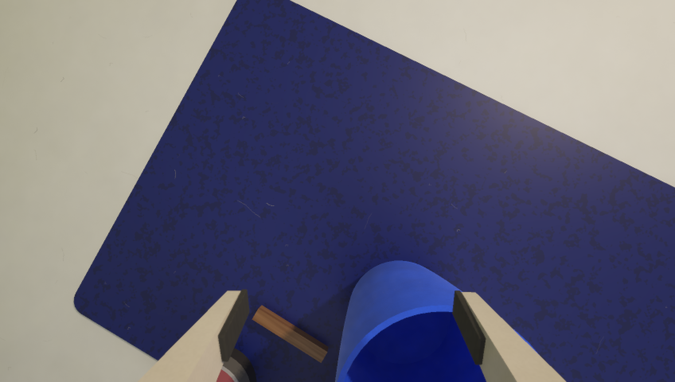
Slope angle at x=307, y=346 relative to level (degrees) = 1
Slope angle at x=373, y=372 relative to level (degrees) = 88
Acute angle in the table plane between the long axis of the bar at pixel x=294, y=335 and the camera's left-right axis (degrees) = 30
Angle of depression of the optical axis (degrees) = 85
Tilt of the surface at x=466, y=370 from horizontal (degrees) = 88
